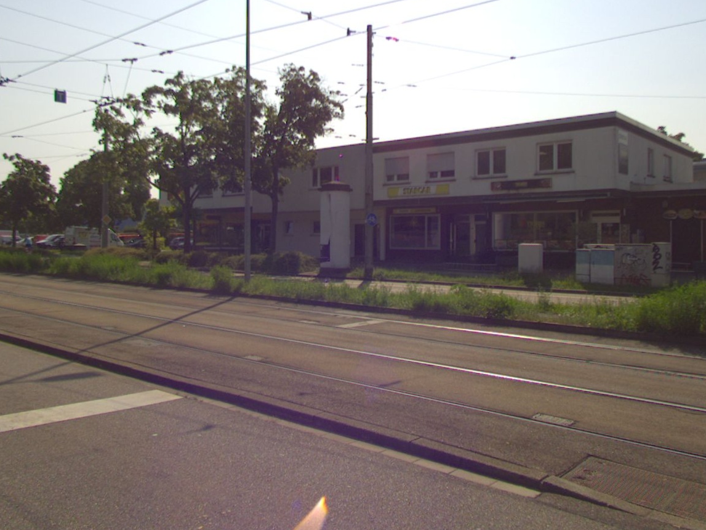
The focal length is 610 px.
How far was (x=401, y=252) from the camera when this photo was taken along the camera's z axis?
121 ft

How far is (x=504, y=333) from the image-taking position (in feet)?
36.3

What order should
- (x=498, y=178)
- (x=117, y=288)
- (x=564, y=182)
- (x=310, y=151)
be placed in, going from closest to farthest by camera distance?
(x=117, y=288) < (x=564, y=182) < (x=498, y=178) < (x=310, y=151)

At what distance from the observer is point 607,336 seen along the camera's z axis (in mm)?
10427

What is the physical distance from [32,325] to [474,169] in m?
24.3

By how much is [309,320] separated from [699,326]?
6.65 metres

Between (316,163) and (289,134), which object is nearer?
(289,134)

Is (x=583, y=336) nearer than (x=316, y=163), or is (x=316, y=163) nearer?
(x=583, y=336)

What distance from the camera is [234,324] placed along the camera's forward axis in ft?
38.0

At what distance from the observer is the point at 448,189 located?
32.1 metres

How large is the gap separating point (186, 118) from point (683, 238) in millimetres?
26342

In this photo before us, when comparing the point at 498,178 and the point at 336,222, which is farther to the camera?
the point at 498,178

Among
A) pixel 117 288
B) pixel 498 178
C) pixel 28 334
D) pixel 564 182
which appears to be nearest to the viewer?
pixel 28 334

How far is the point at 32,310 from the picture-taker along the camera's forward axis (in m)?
13.6

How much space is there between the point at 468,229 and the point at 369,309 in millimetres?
28002

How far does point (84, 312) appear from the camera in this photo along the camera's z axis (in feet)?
43.8

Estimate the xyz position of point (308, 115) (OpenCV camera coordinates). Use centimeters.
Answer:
(-233, -764, 3179)

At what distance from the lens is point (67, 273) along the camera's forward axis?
23118mm

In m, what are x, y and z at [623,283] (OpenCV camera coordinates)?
(9.07, 0.56, 21.15)

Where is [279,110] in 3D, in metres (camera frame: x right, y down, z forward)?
(-3.93, -8.02, 32.18)

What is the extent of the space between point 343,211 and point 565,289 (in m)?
10.8

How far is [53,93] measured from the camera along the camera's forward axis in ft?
53.4

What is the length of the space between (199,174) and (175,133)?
2.91 m
